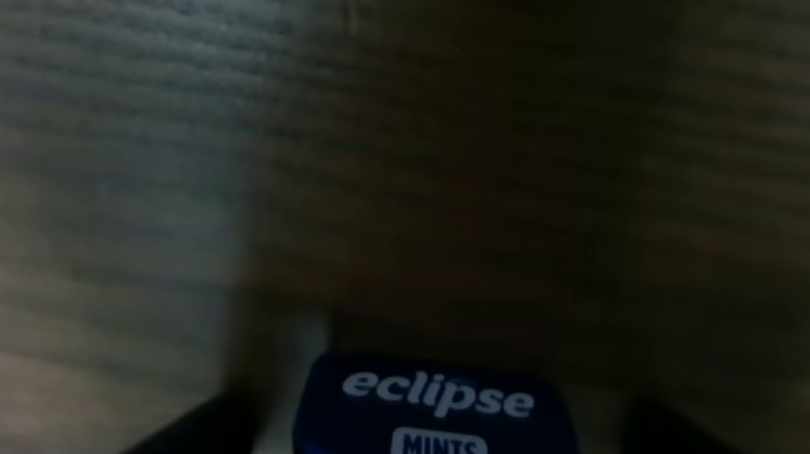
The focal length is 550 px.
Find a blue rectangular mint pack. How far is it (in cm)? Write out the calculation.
Pixel: (436, 443)
Edge pixels: (293, 438), (575, 438)
Apparent span = 575 - 293 = 282 px
Real span ≈ 3.8 cm
Distance = focal length · real span / apparent span = 550 · 3.8 / 282 = 7.4 cm
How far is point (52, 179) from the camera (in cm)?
7.6
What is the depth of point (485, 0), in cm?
6.5
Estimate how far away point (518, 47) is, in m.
0.068
